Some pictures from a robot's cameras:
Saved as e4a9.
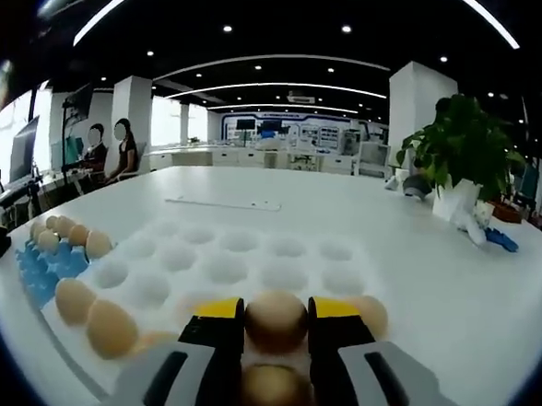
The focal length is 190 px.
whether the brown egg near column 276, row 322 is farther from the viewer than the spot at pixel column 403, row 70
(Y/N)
N
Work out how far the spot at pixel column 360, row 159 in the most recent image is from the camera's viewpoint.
2478 millimeters
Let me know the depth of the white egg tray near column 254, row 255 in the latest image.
198 millimeters
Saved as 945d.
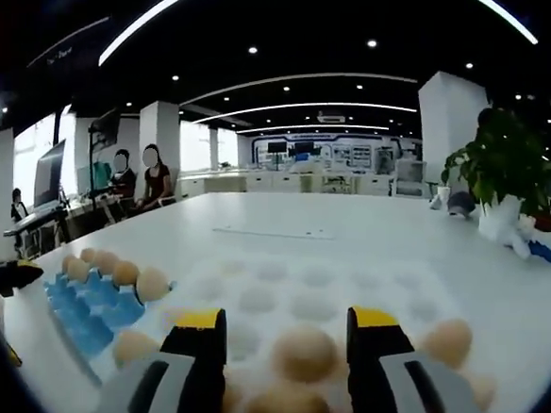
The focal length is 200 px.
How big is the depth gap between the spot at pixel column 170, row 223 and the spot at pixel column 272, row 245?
183 millimeters
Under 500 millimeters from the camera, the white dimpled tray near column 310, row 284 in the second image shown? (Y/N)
Y
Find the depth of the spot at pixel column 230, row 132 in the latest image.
6310 millimeters
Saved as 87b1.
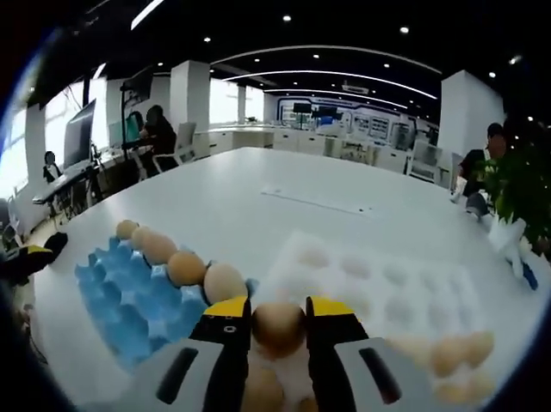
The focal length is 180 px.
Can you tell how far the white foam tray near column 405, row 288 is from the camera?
156 millimeters
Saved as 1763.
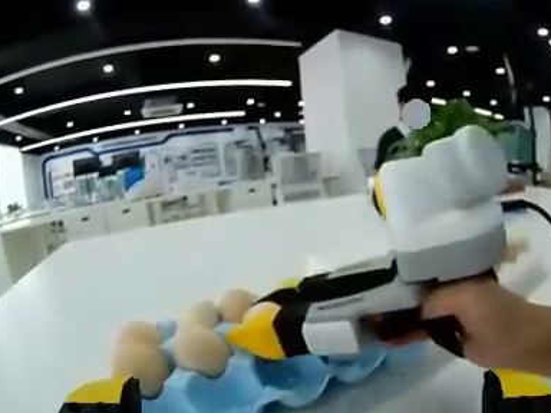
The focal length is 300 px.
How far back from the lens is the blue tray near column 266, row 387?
169 millimeters
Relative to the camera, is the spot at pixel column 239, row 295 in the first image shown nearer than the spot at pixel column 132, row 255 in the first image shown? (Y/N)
Y
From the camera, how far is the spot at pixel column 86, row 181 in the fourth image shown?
5248 millimeters
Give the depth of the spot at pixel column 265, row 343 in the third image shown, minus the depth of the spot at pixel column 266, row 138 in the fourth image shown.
-6196 millimeters
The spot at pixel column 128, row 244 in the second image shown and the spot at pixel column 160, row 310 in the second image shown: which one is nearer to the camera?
The spot at pixel column 160, row 310 in the second image shown
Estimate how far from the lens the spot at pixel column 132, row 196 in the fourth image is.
2765 millimeters
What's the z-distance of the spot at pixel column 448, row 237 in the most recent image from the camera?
135 millimeters
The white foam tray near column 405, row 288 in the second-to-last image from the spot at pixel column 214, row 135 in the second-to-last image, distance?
3696 millimeters
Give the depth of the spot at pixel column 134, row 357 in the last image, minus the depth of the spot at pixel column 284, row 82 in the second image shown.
-3822 millimeters
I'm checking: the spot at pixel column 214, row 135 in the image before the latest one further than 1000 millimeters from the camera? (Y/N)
Y
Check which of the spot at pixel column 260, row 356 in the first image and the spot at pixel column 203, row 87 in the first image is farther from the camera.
The spot at pixel column 203, row 87 in the first image
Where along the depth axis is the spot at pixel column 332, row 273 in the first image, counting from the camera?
170 millimeters
